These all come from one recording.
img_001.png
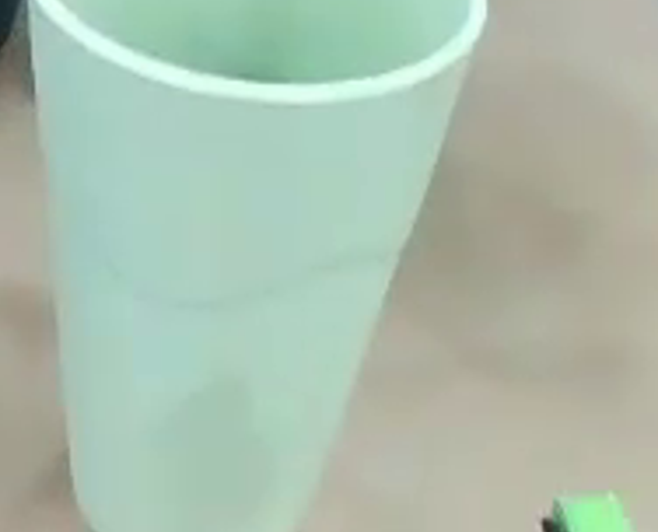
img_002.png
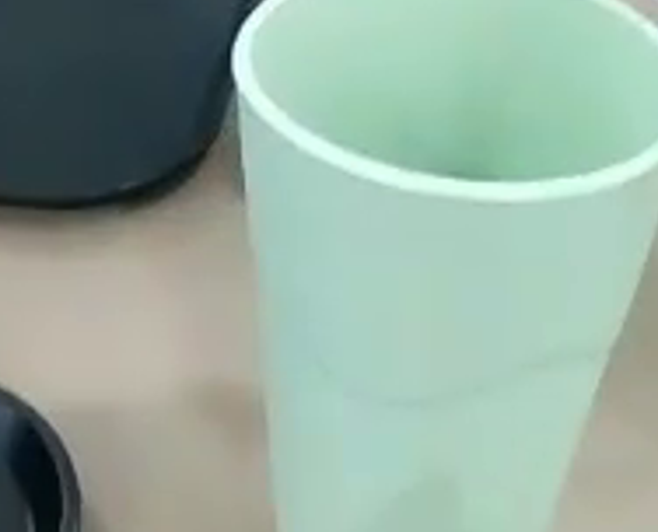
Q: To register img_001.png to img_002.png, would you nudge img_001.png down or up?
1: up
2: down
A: 2
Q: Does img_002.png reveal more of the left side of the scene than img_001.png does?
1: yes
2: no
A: 1
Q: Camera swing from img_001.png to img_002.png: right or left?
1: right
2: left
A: 2
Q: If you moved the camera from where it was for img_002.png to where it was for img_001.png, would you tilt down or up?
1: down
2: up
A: 1
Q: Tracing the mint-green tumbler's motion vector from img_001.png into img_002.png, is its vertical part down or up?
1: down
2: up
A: 1
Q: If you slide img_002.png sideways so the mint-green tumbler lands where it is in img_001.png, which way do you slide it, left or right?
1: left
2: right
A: 1
